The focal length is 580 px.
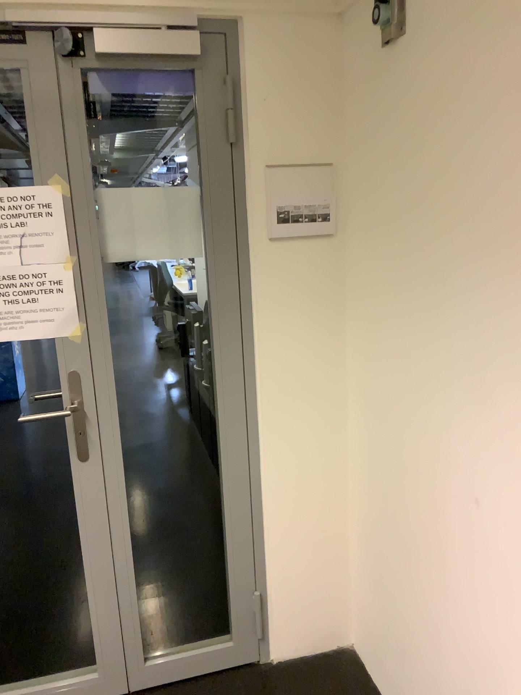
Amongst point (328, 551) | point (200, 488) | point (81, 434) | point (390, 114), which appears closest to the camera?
point (390, 114)

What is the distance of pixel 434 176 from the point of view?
130 centimetres

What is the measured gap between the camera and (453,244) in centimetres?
126

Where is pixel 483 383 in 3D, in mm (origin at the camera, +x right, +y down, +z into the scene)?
(463, 89, 1205)

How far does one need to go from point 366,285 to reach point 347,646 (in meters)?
1.33

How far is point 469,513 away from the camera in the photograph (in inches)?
51.3

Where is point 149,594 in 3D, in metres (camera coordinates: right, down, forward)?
(-0.46, 1.06, 2.43)

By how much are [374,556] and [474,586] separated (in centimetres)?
60

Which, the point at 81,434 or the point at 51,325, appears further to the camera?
the point at 81,434

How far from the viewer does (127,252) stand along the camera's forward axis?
171cm

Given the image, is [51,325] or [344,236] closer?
[51,325]

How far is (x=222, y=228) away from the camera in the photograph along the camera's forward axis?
175cm

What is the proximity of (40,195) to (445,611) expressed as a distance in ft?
4.95

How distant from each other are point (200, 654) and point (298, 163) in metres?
1.72

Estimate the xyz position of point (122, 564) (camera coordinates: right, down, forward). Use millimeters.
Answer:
(-437, 716, 1854)

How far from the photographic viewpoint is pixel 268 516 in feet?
6.43

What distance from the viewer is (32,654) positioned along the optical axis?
2164mm

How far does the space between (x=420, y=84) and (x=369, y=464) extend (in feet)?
3.65

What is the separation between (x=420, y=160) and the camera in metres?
1.35

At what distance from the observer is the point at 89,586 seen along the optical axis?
1.83m

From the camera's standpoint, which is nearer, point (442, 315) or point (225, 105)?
point (442, 315)

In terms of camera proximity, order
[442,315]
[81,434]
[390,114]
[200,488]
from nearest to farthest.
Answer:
[442,315]
[390,114]
[81,434]
[200,488]

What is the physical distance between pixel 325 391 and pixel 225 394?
1.08ft
